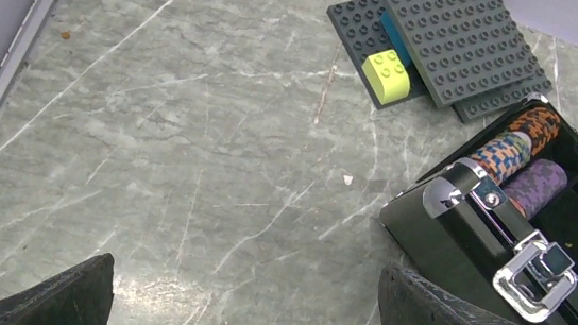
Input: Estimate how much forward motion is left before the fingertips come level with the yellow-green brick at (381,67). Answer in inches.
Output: Roughly 12.9 in.
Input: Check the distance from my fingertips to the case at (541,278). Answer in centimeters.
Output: Roughly 13.4 cm.
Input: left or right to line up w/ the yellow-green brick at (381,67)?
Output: Right.
